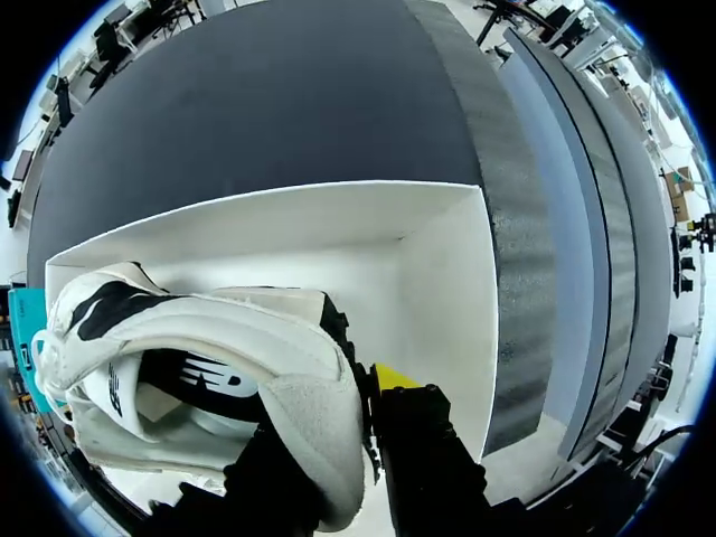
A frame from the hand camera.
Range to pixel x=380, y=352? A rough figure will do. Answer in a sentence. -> From the viewpoint of this photo, pixel x=380, y=352 is 9in away.
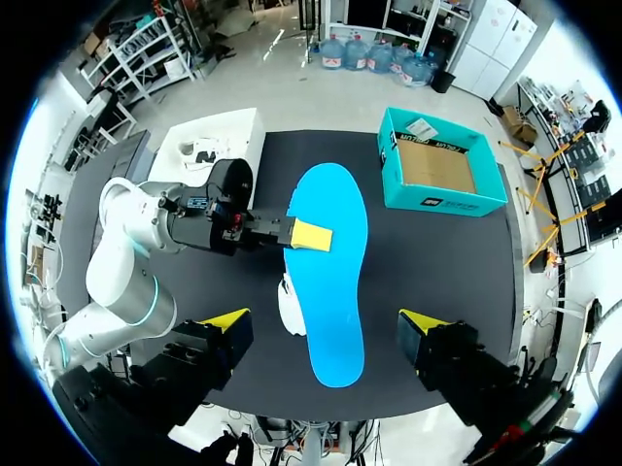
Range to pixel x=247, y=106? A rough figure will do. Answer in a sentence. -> From the viewpoint of this photo, pixel x=247, y=106 is 65in away.
